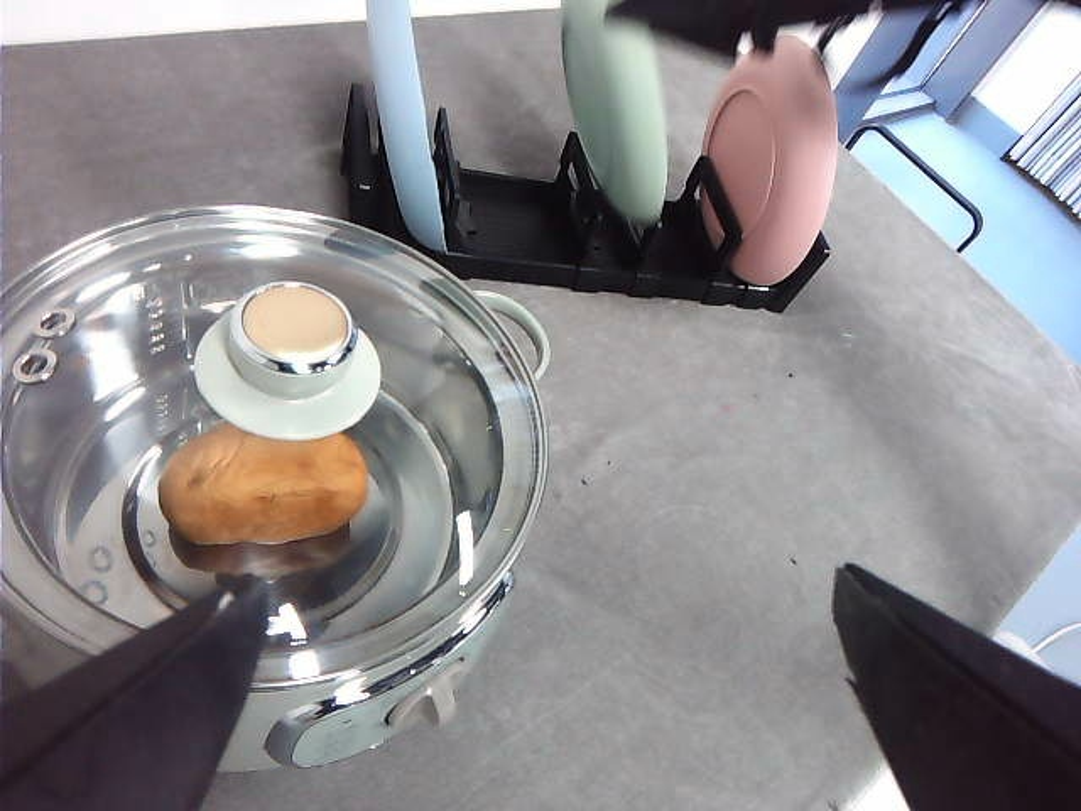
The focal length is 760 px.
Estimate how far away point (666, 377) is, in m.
0.631
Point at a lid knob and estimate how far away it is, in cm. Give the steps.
Position in the image: (291, 330)
Edges: (233, 308), (345, 426)
Size in the image = √((345 - 233)² + (426 - 308)²) = 163 px
Actual size ≈ 6.0 cm
Depth = focal length · actual size / size in the image = 760 · 6.0 / 163 = 28.0 cm
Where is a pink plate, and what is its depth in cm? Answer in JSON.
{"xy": [769, 161], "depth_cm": 59.6}
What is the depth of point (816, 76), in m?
0.573
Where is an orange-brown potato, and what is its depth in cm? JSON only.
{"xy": [264, 484], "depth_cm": 35.6}
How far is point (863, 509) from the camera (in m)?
0.615
